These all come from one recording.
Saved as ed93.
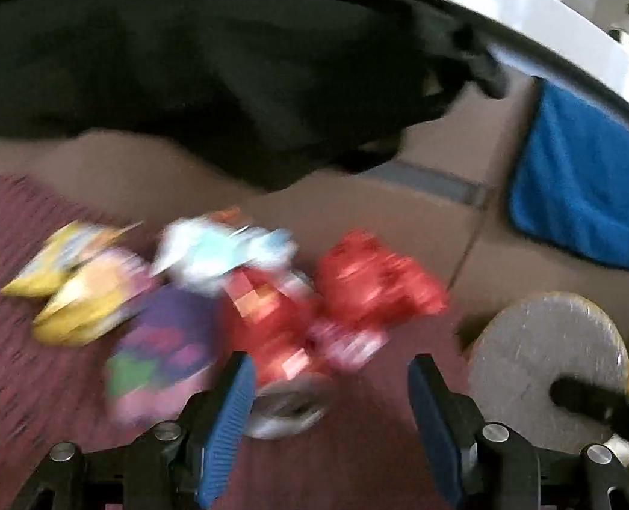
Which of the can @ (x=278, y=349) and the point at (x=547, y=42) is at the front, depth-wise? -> the can @ (x=278, y=349)
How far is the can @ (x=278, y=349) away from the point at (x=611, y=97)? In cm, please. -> 41.4 centimetres
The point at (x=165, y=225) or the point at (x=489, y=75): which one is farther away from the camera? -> the point at (x=165, y=225)
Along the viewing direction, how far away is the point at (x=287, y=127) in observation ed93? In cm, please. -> 27.4 centimetres
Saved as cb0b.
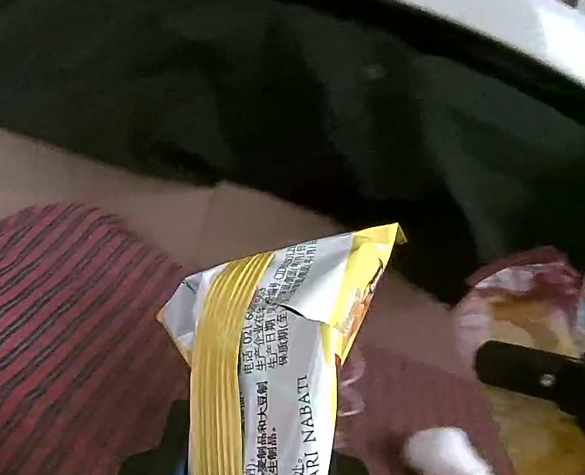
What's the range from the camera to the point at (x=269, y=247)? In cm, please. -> 41.5 centimetres
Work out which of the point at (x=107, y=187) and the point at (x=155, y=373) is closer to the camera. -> the point at (x=155, y=373)
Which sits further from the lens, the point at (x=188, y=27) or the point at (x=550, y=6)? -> the point at (x=188, y=27)
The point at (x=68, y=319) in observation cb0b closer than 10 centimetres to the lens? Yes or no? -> no
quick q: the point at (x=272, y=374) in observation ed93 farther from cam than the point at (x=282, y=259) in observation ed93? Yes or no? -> no
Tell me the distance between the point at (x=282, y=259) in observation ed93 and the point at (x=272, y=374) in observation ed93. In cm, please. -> 13.9 centimetres
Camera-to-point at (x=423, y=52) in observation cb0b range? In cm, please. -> 32.7 centimetres
